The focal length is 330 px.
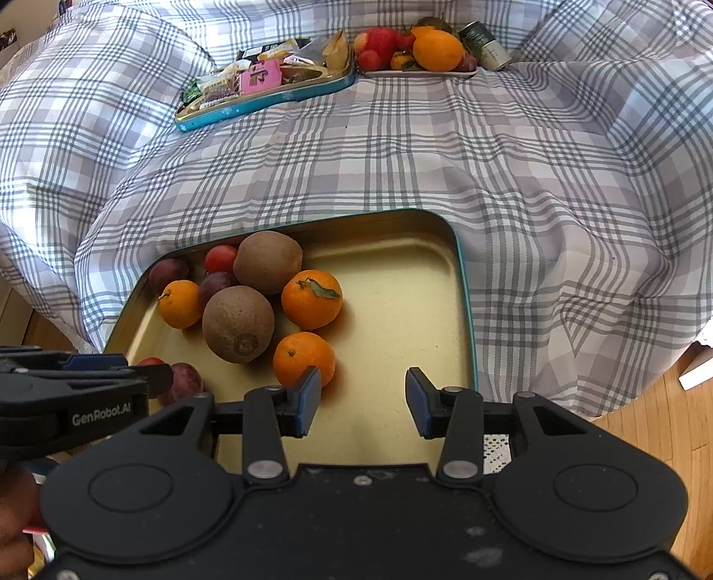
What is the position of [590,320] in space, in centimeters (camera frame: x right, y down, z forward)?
(21.2, 2.6, 26.2)

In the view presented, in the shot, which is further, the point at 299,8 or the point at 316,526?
the point at 299,8

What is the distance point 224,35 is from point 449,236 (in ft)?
2.093

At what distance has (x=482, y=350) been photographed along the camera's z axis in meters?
0.252

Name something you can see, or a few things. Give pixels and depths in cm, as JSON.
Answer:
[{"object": "fruit plate", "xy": [419, 72], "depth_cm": 41.7}, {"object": "mandarin", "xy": [303, 357], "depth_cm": 19.7}, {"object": "blue snack tin", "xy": [268, 96], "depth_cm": 41.4}]

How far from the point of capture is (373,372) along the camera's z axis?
8.94 inches

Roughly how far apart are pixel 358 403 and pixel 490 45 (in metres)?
0.578

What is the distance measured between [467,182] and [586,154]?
16.7cm

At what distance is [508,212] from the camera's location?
0.827ft

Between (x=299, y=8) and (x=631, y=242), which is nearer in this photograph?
(x=631, y=242)

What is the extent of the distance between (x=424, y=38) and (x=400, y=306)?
1.310 ft

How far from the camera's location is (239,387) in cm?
23.2

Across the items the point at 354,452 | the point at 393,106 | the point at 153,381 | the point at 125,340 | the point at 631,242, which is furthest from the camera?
the point at 393,106

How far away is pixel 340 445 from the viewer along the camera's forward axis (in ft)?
0.664

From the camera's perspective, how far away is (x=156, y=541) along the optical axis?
0.032 m

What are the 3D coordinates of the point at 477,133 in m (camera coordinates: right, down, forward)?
(0.126, -0.177, 0.328)

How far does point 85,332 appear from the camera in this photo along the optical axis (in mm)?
400

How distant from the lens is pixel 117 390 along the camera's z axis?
0.351 ft
